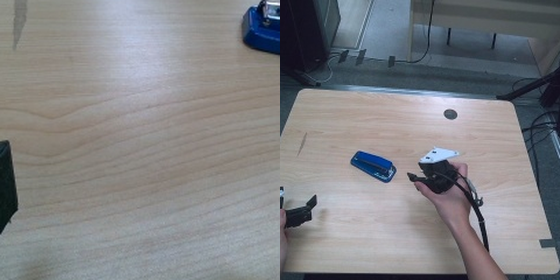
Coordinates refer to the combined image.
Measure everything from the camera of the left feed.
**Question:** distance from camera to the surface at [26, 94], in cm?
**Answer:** 15.8cm

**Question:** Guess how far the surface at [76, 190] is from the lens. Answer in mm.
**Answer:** 123mm

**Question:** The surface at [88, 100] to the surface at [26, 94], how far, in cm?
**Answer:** 3.3cm

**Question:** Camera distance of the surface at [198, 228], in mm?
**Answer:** 117mm

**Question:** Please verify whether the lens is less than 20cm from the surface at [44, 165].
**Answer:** yes

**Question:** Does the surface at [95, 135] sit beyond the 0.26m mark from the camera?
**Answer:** no

